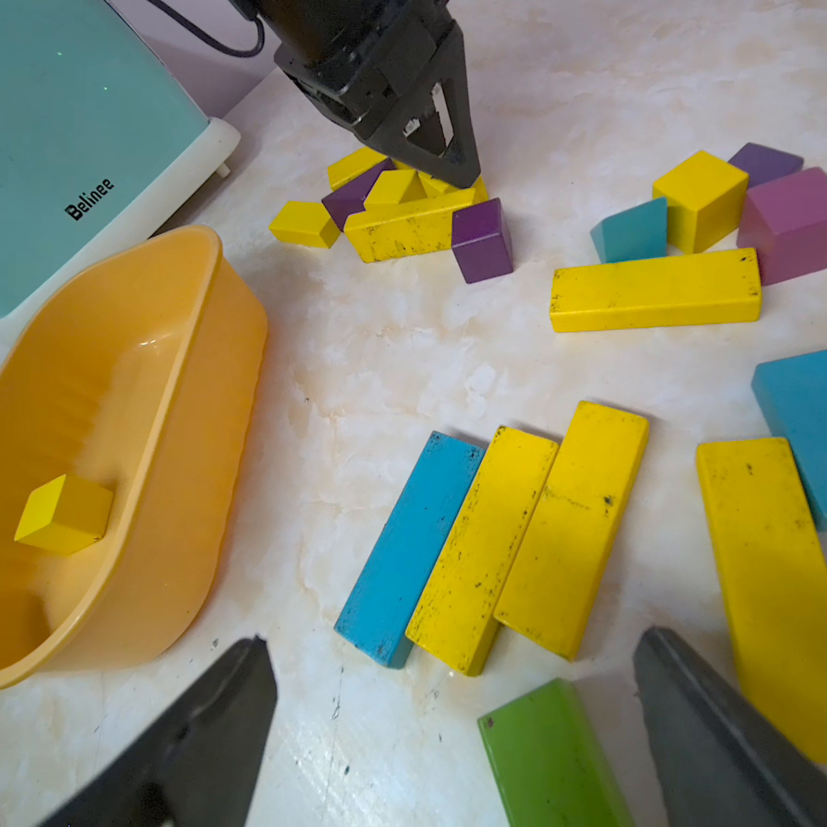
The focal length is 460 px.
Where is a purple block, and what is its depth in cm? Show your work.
Position in the image: (795, 211)
Endpoints: (779, 178), (810, 272)
Apparent size = sqrt((810 - 779)**2 + (272 - 178)**2) = 99 px
Actual size ~ 4.1 cm
Distance from the camera = focal length * actual size / apparent size = 460 * 4.1 / 99 = 19.1 cm
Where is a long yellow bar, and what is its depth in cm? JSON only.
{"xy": [799, 679], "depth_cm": 13.4}
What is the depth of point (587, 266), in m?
0.257
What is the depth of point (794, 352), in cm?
19.5
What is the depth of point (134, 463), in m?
0.301
